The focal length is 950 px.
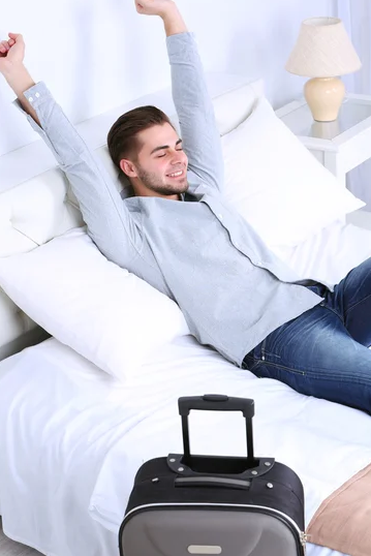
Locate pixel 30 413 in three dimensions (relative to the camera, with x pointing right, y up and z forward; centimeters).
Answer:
(-34, -29, 206)

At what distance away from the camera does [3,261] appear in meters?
2.13

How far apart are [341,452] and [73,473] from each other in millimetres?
546

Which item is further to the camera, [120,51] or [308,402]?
[120,51]

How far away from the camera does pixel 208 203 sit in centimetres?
240

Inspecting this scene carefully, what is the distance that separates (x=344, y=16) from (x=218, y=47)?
730 mm

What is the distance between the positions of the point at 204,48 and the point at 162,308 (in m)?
1.29

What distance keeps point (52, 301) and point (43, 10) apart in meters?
0.88

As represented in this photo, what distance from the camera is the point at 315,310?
7.55 ft

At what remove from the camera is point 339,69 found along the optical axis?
3.09m

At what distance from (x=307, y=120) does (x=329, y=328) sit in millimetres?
1277

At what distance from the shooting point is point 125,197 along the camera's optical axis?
2.51 meters

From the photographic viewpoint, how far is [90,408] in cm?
202

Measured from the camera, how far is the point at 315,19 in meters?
3.20

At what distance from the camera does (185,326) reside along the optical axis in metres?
2.24

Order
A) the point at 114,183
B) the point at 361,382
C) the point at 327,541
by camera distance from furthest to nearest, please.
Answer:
the point at 114,183, the point at 361,382, the point at 327,541

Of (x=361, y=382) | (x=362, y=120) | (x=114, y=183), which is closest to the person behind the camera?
(x=361, y=382)

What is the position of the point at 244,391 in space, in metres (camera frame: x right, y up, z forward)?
(0.13, -0.25, 2.07)

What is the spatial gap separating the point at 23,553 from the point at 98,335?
1.68 feet

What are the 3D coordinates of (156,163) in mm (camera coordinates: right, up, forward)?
(-73, 289, 2403)

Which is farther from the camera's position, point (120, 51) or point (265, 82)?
point (265, 82)

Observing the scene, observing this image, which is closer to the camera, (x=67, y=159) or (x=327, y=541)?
(x=327, y=541)

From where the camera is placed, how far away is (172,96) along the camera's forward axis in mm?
2833
